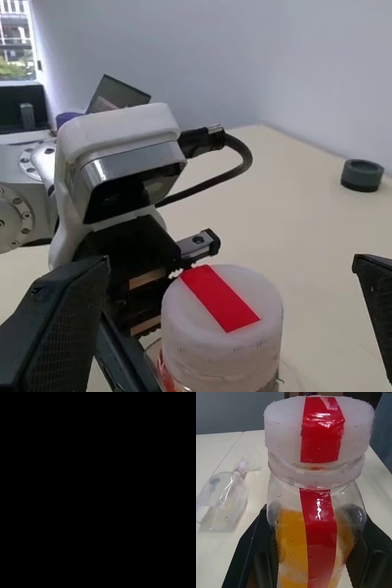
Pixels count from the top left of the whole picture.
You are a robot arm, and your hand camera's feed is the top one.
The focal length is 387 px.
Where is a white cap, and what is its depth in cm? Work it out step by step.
Location: (222, 327)
Opposite edges: (162, 332), (281, 332)
Span in pixels = 281 − 162 = 119 px
Real span ≈ 3.7 cm
Distance from the camera = focal length × real span / span in pixels = 387 × 3.7 / 119 = 12.0 cm
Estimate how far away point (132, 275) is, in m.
0.174
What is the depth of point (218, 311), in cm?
12.0
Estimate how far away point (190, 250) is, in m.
0.202
